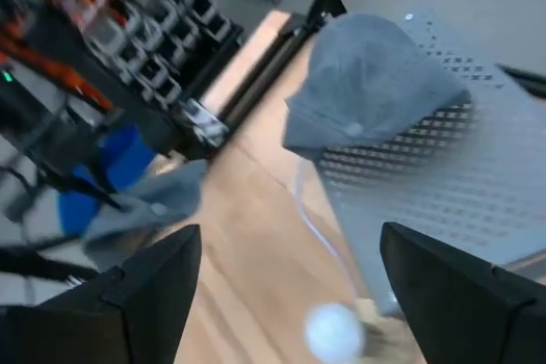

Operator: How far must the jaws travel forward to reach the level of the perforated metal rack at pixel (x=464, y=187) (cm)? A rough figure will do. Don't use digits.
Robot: Twenty centimetres
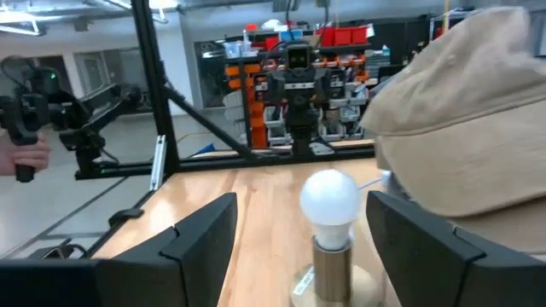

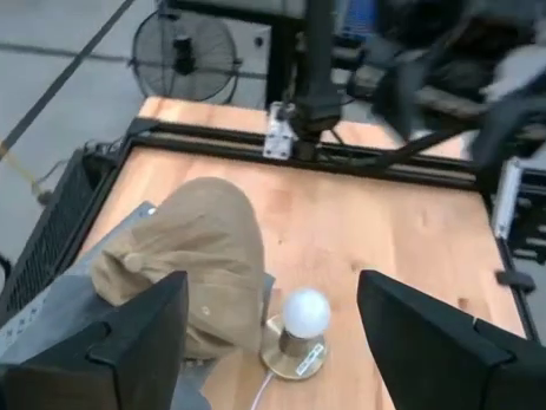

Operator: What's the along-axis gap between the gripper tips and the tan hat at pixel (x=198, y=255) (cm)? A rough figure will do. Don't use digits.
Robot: Twenty-three centimetres
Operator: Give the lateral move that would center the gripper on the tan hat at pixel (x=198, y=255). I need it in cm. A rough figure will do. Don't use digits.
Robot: Left five centimetres
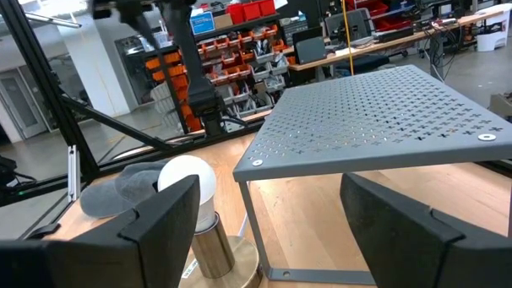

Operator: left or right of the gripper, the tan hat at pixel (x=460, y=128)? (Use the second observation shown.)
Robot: Right
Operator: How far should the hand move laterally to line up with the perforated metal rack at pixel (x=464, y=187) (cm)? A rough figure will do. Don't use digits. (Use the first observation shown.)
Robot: Right eighteen centimetres
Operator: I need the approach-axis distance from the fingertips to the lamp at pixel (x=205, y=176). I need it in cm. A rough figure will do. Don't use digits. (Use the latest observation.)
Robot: Fourteen centimetres
